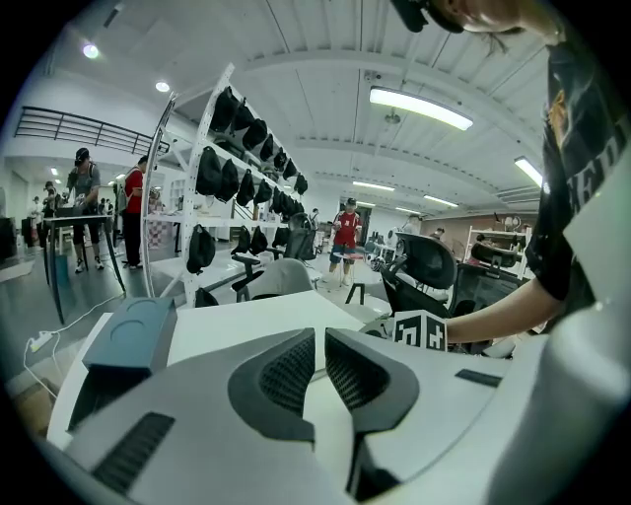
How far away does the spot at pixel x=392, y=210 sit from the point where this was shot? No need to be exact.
around 4157 mm
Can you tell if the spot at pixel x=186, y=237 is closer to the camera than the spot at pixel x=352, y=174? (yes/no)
yes
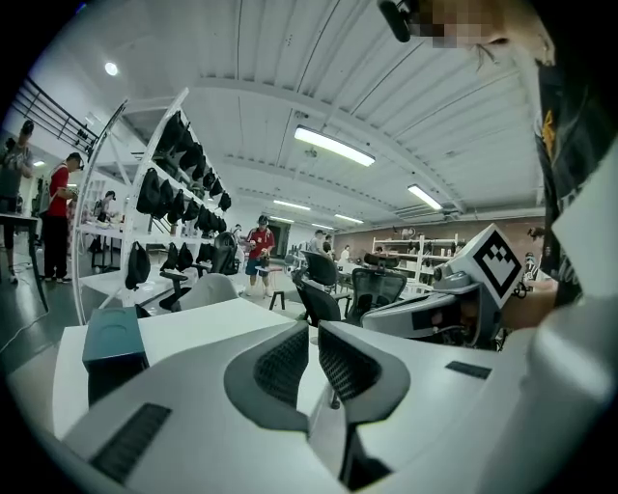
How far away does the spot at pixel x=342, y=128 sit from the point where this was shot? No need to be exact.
around 1777 mm
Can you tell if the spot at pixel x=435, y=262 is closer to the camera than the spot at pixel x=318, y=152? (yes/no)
no
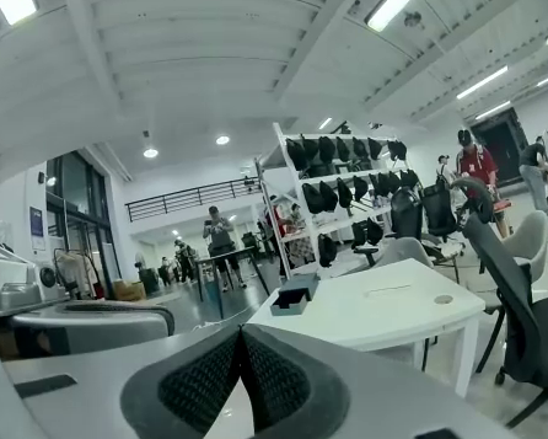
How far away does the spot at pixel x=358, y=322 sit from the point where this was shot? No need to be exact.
around 524 mm
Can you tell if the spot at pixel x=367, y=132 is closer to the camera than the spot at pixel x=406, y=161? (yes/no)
no
